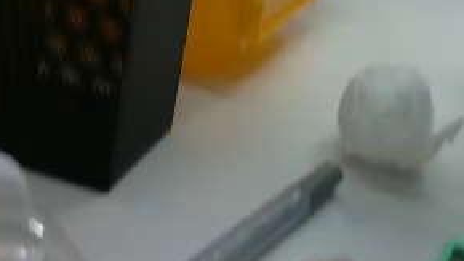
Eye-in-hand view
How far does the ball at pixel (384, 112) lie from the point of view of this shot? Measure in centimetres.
44.5 centimeters

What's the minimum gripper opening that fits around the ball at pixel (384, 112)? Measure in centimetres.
5.3 centimeters

